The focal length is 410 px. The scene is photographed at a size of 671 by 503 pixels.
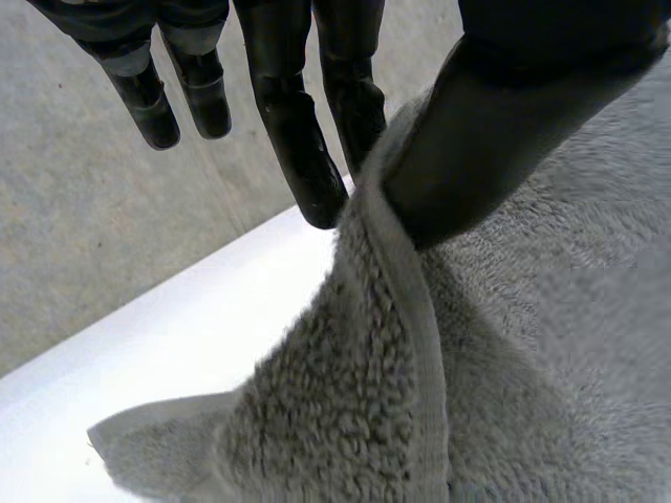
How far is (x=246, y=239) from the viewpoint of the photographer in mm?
709

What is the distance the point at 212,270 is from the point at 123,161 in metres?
0.22

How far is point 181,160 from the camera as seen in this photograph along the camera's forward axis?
673mm

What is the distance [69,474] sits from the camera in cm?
31.4

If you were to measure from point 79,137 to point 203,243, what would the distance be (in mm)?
240

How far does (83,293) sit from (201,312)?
25.1cm

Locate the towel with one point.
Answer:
(367,398)

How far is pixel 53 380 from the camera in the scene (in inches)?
19.27

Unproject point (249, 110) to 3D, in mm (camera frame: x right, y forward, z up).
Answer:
(-154, 721, 254)

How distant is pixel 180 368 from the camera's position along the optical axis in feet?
1.31

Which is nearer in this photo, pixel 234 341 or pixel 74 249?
pixel 234 341

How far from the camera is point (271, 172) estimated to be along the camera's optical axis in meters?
0.76

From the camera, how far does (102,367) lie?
0.47 meters

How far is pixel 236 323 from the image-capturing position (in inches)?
17.44

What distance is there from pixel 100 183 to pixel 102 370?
11.68 inches

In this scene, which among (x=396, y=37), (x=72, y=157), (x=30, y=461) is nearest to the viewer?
(x=30, y=461)

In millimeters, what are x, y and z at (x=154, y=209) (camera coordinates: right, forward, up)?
(-293, 661, 74)

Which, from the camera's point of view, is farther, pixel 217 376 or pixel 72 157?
pixel 72 157
